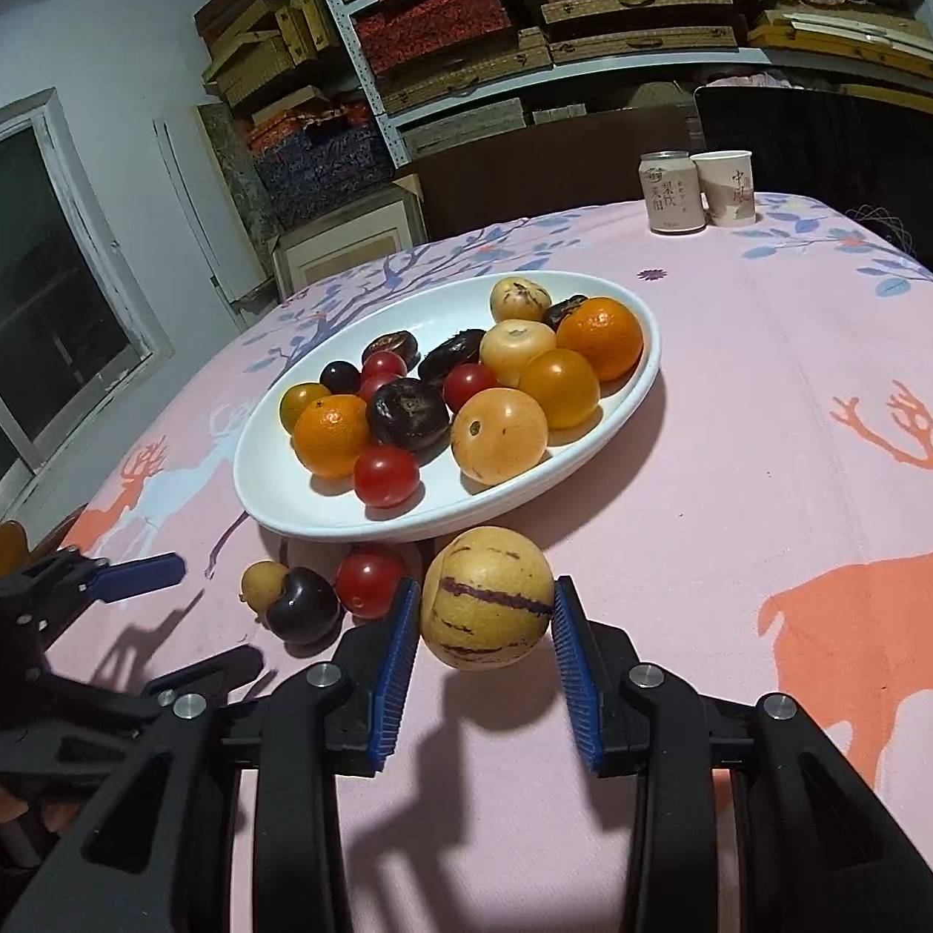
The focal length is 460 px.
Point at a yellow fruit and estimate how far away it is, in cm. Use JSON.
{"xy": [490, 586], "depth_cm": 10.3}
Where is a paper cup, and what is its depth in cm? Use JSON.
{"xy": [725, 172], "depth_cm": 35.2}
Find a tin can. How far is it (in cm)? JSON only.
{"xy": [671, 185], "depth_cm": 37.7}
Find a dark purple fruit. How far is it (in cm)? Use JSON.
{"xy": [304, 613], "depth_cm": 16.6}
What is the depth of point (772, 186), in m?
0.846
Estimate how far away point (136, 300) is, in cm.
107.4
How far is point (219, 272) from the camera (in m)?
1.323
